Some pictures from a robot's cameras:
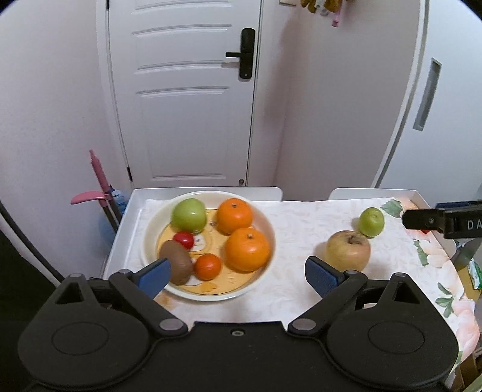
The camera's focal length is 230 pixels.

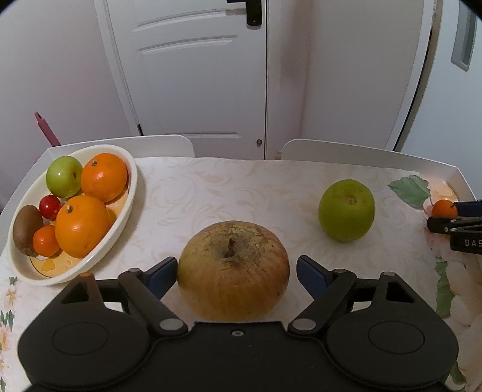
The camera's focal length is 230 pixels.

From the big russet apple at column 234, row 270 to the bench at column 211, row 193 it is 12.9 centimeters.
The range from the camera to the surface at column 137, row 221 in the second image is 21.6 centimeters.
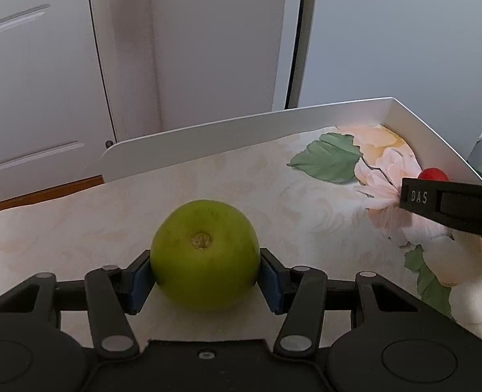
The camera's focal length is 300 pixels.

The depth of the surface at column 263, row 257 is 13.3 centimeters.
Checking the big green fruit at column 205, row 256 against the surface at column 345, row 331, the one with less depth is the big green fruit at column 205, row 256.
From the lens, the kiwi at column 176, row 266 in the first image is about 26.0 centimeters away.
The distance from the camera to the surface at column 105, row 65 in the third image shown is 89.3 centimeters.
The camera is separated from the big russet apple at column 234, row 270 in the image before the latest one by 11.7 centimeters.
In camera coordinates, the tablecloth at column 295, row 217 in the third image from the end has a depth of 39.8 centimeters.
